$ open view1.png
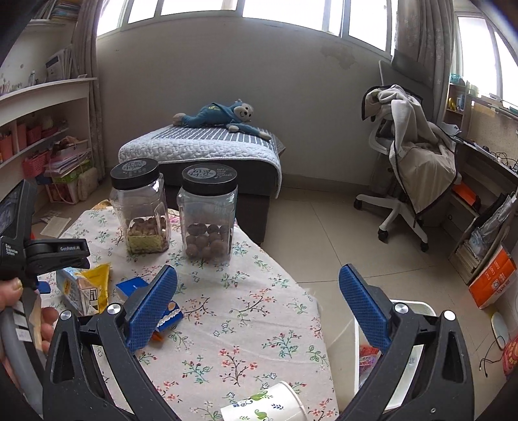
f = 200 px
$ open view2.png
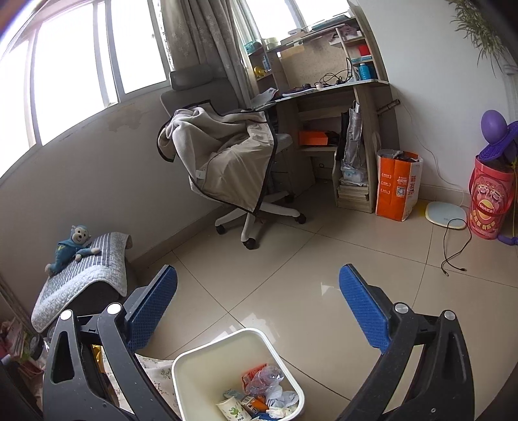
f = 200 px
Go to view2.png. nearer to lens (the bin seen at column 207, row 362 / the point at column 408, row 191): bin seen at column 207, row 362
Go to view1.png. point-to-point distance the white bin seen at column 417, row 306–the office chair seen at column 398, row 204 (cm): 90.0
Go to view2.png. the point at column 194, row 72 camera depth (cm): 103.7
